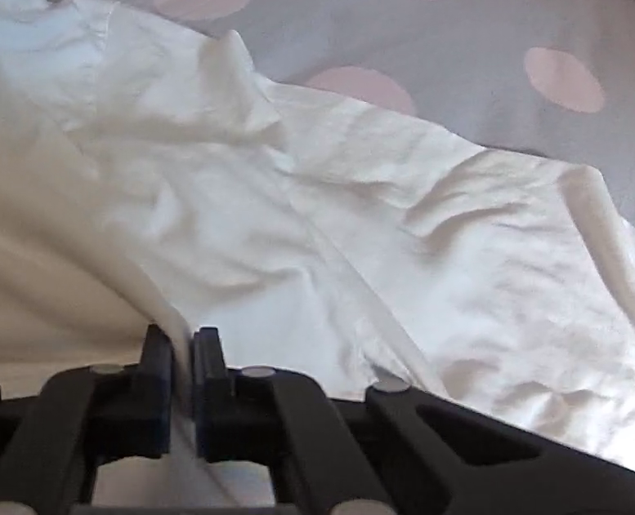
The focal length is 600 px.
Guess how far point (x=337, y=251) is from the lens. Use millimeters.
251 mm
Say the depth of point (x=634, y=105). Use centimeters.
41.9 cm
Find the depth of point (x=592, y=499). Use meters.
0.062 m
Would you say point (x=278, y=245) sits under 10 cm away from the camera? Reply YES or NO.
NO
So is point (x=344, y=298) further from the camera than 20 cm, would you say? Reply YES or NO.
YES
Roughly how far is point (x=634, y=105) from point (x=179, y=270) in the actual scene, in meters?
0.377 m
